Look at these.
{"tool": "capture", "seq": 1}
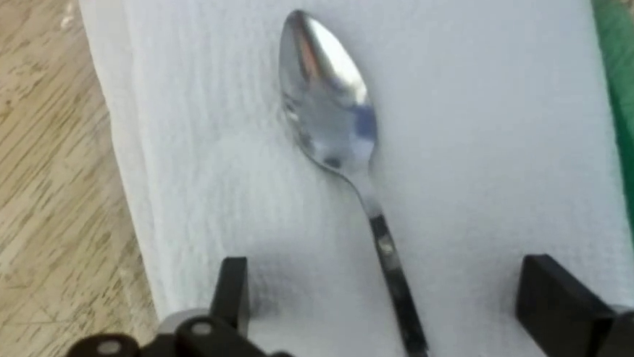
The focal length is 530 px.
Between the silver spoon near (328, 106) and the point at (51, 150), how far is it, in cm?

9.2 cm

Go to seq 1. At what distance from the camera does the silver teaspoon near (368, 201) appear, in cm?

16.3 cm

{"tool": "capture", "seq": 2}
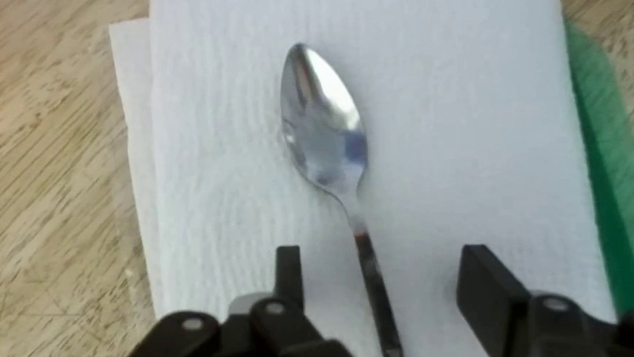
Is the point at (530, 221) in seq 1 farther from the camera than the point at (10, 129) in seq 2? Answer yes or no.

no

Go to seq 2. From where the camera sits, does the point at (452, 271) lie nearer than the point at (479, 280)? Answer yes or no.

no

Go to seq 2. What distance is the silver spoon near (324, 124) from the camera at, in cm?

18.1 cm

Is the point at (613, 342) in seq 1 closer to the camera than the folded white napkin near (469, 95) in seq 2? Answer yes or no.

yes

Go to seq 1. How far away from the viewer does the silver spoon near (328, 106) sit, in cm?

16.4 cm

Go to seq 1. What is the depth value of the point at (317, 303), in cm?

15.9 cm

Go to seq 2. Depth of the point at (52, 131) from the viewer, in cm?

19.3 cm

